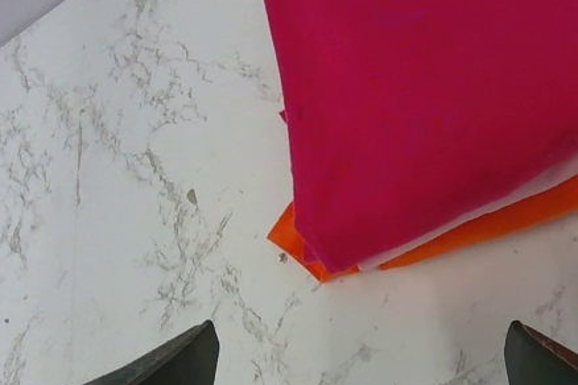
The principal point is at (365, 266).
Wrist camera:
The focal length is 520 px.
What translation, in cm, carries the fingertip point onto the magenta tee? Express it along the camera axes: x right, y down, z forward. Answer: (5.3, -8.5, 2.9)
